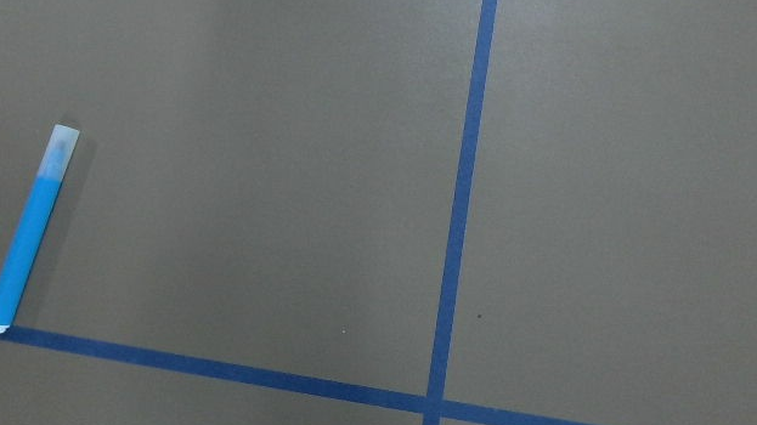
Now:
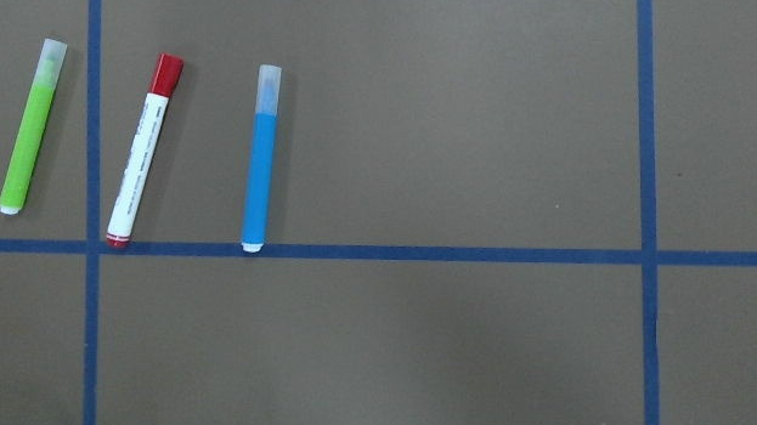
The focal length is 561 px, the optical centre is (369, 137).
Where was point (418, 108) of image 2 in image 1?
[216, 199]
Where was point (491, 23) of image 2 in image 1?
[310, 121]
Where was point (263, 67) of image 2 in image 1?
[58, 127]
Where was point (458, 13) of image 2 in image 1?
[279, 105]
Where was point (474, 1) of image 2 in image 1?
[297, 96]
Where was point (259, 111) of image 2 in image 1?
[41, 173]
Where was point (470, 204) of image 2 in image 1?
[250, 315]
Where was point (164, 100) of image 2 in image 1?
out of view
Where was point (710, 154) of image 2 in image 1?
[515, 299]
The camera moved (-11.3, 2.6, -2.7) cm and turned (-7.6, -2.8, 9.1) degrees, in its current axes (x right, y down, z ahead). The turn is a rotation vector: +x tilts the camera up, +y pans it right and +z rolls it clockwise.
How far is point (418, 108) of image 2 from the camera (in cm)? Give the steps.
Match in image 1: (216, 199)
Lens distortion: small
With the camera's turn undone = (216, 199) rotated by (7.6, 2.8, -9.1) degrees = (252, 145)
Parallax in x = 252 - 418 = -166 px
Pixels from centre = 252 - 369 = -117 px
Depth = (focal length * move right - pixels from centre * move ahead) / parallax = (561 * (-11.3) - (-117) * (-2.7)) / (-166) = (-6339.3 - 315.9) / (-166) = -6655.2 / (-166) = 40.1 cm
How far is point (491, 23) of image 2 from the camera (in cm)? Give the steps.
Match in image 1: (310, 121)
Lens distortion: small
With the camera's turn undone = (310, 121) rotated by (7.6, 2.8, -9.1) degrees = (329, 54)
Parallax in x = 329 - 491 = -162 px
Pixels from centre = 329 - 369 = -40 px
Depth = (focal length * move right - pixels from centre * move ahead) / parallax = (561 * (-11.3) - (-40) * (-2.7)) / (-162) = (-6339.3 - 108) / (-162) = -6447.3 / (-162) = 39.8 cm
